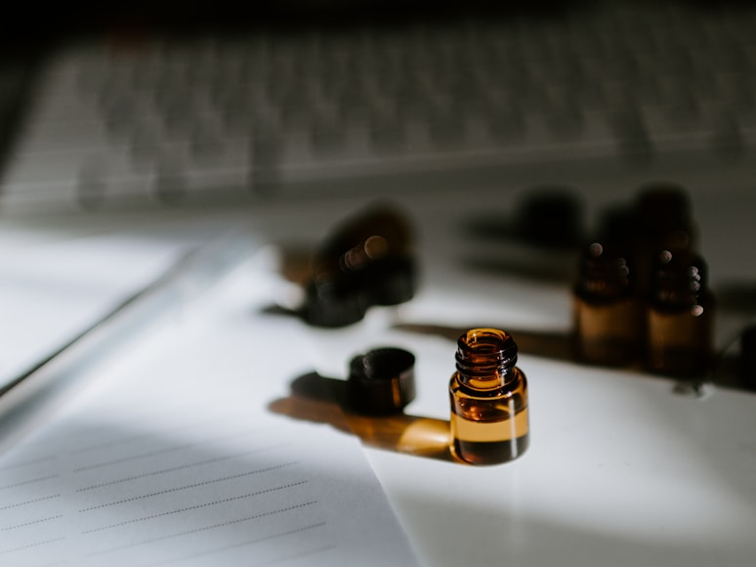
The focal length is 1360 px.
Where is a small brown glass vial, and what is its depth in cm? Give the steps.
Location: (488, 399)
Edges: (485, 328), (491, 463)
Size in pixels = √((491 − 485)² + (463 − 328)²) = 135 px
Actual size ≈ 2.6 cm
Distance = focal length × actual size / size in pixels = 1360 × 2.6 / 135 = 26.2 cm
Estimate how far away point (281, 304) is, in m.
0.329
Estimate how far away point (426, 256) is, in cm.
35.7
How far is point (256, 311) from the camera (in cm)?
32.6
